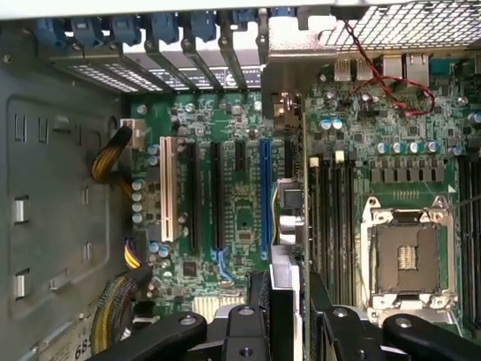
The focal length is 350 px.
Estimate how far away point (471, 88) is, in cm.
28.8
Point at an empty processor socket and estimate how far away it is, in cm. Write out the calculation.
Location: (403, 255)
Opposite edges: (360, 260), (454, 257)
Size in pixels = √((454 - 360)² + (260 - 257)²) = 94 px
Physical size ≈ 7.8 cm
Distance from the camera = focal length × physical size / size in pixels = 350 × 7.8 / 94 = 29.0 cm
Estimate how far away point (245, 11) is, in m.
0.176
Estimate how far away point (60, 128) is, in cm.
21.5
